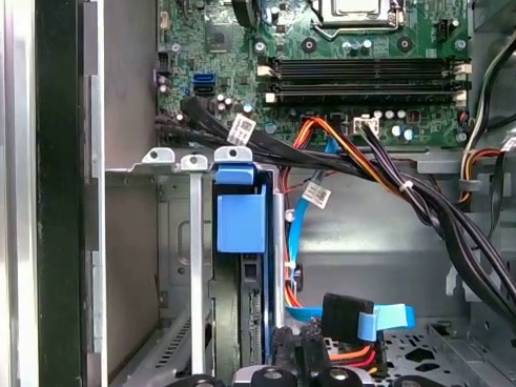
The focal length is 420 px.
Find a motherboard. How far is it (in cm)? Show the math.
Pixel: (290, 24)
Opposite edges: (158, 36), (469, 36)
Apparent size = 469 - 158 = 311 px
Actual size: about 24.5 cm
Depth = focal length * actual size / apparent size = 420 * 24.5 / 311 = 33.1 cm
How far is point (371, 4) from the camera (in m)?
0.320
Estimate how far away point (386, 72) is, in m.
0.318
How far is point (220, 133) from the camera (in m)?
0.265
